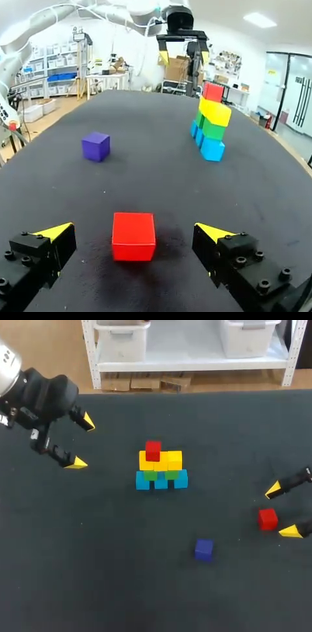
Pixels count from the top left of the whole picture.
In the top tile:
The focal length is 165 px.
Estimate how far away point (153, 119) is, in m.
0.400
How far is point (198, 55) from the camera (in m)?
1.925
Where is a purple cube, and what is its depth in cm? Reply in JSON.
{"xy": [95, 145], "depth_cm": 21.5}
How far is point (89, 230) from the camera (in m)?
0.140
